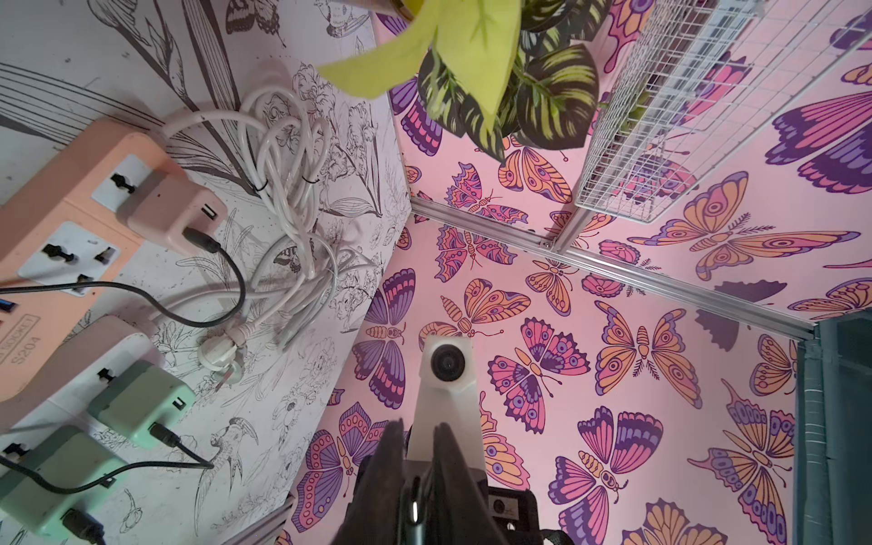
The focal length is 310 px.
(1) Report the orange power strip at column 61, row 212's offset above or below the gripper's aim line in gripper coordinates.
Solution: 0.037 metres up.
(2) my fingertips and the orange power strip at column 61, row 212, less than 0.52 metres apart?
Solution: Yes.
